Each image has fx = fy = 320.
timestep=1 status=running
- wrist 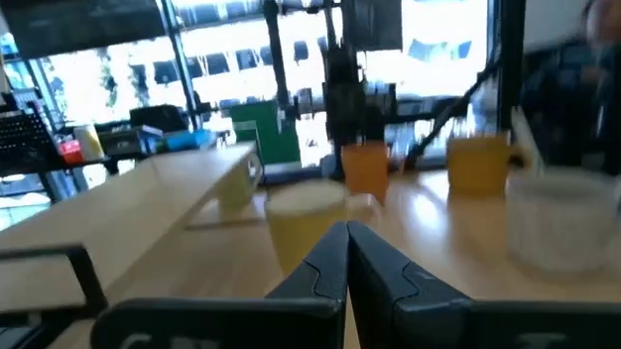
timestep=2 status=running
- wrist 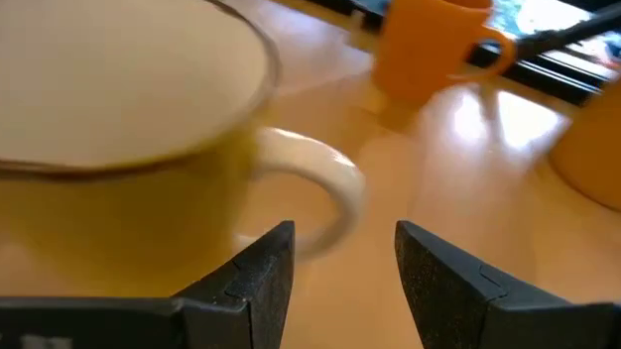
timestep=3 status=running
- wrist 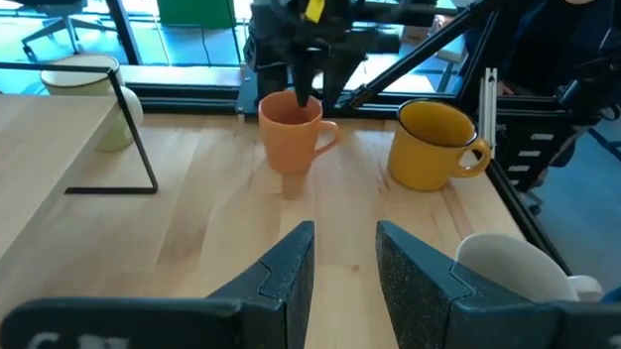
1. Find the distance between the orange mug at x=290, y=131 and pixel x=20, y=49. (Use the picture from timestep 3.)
119.9 inches
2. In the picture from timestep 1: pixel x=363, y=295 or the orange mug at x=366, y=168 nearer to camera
pixel x=363, y=295
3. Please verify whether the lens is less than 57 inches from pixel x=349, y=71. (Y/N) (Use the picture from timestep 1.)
Y
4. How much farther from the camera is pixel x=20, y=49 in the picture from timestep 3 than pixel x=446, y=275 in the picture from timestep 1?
79.9 inches
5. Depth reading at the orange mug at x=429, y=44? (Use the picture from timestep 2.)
10.8 inches
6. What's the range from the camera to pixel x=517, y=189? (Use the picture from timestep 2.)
10.6 inches
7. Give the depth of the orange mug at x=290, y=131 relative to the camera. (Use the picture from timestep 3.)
16.7 inches
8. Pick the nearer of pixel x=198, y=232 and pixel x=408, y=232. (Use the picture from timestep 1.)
pixel x=408, y=232
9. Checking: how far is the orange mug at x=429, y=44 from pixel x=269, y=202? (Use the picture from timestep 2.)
7.7 inches
